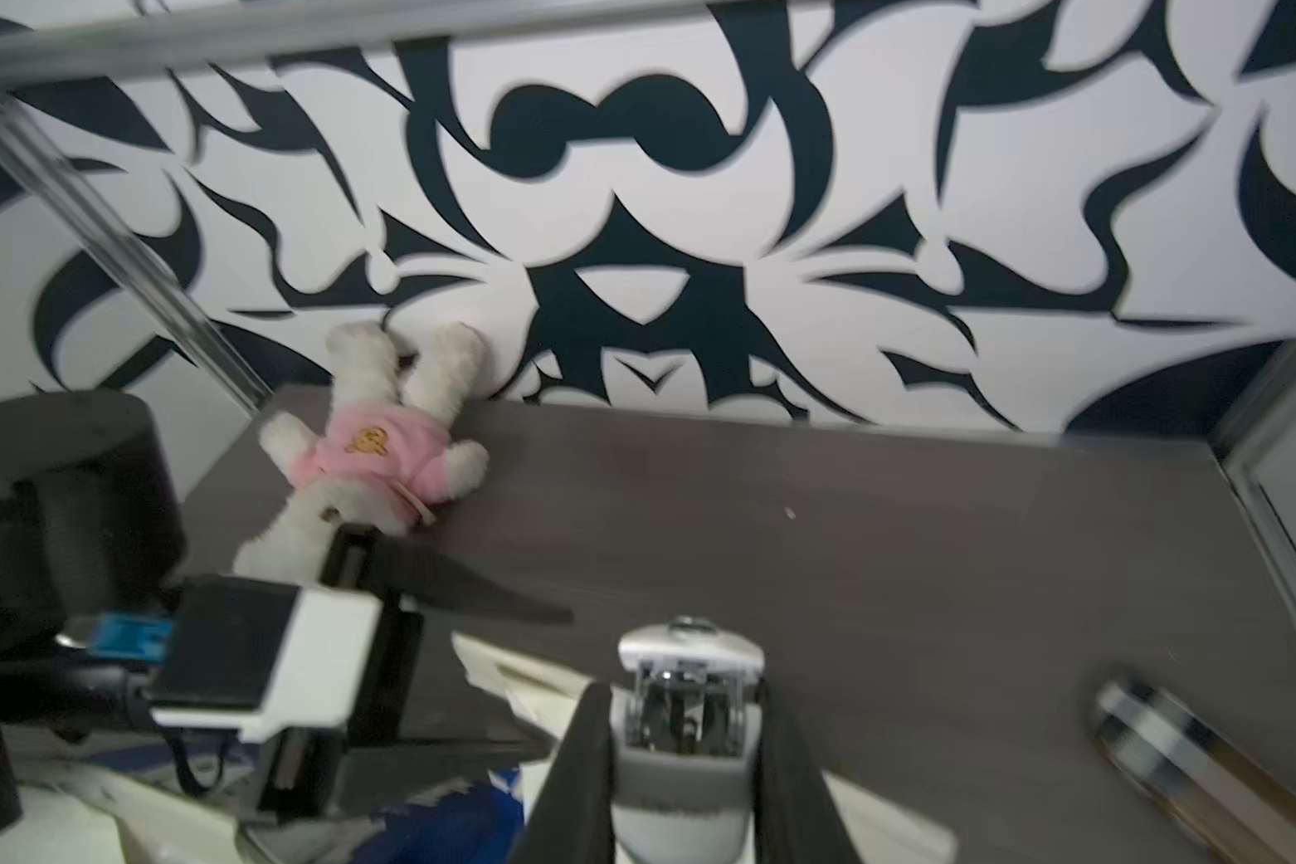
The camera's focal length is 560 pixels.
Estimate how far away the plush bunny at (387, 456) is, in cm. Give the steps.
Real size ~ 22.1 cm
Opposite edges: (261, 431), (483, 475)
Apparent size = sqrt((483 - 261)**2 + (475 - 431)**2) = 226 px
Distance from the camera = focal length * real size / apparent size = 560 * 22.1 / 226 = 54.8 cm
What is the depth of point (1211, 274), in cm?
43.5
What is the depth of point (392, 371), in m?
0.640
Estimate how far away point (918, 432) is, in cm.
60.0
